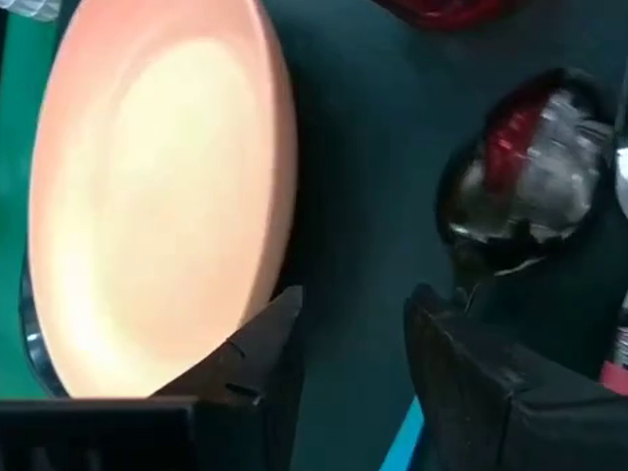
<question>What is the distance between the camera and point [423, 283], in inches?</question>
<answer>5.9 in</answer>
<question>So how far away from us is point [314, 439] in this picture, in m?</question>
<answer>0.179 m</answer>
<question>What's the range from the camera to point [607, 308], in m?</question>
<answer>0.115 m</answer>
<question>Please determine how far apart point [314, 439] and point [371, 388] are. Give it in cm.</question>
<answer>3.8 cm</answer>
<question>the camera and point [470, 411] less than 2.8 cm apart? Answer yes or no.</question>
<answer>No</answer>
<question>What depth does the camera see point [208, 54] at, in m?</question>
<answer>0.234 m</answer>
